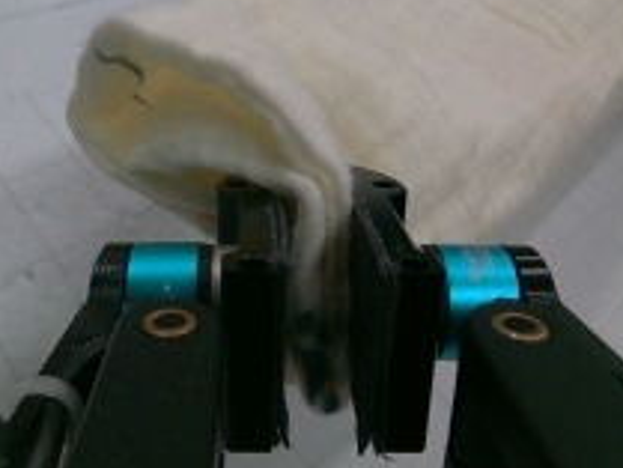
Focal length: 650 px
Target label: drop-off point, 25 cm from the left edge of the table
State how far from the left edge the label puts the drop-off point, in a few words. 25 cm
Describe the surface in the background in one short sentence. It is a pale grey or white surface with faint lines across it.
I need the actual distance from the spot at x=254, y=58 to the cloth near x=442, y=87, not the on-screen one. 8.4 centimeters
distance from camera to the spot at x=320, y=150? 10.2 centimeters
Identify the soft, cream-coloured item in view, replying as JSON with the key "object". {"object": "cloth"}
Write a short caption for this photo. Gripper pinching cream-coloured fabric
